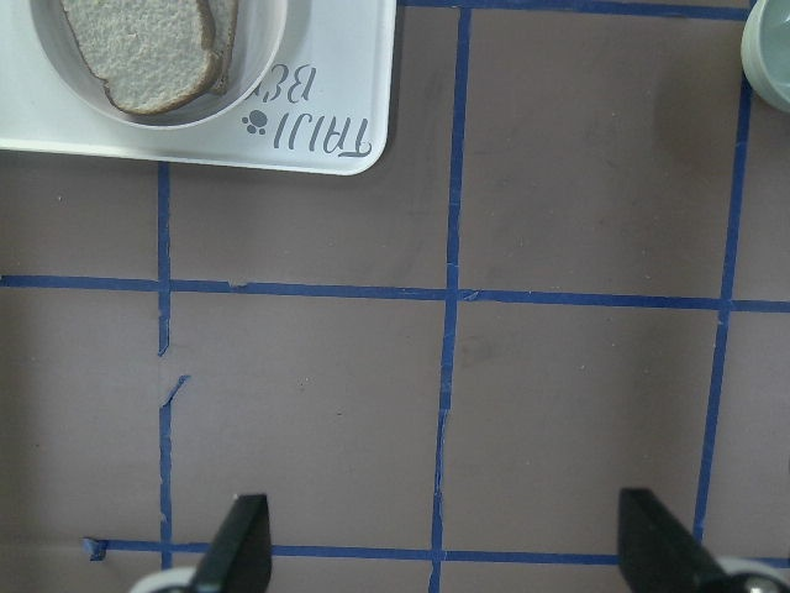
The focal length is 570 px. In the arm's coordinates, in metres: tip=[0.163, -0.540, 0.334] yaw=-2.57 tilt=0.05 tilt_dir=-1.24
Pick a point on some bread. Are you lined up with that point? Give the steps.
Bread: pixel (149, 48)
Spot straight below the gripper: (408, 338)
Gap right in the image: about -0.190 m
Gap up in the image: about 0.231 m
Image right, in the arm's axes = (cos(yaw), sin(yaw)) = (cos(-2.57), sin(-2.57)) = (-0.841, -0.541)
Image up, in the arm's axes = (-sin(yaw), cos(yaw)) = (0.541, -0.841)
Move = gap right * image right + gap up * image up = -0.190 * (-0.841, -0.541) + 0.231 * (0.541, -0.841) = (0.285, -0.091) m
Target = tip + move = (0.163, -0.540) + (0.285, -0.091) = (0.448, -0.631) m
Length of the move = sqrt(0.285^2 + (-0.091)^2) = 0.299 m
Lined up (within 0.02 m)? 0.299 >= 0.02, so no
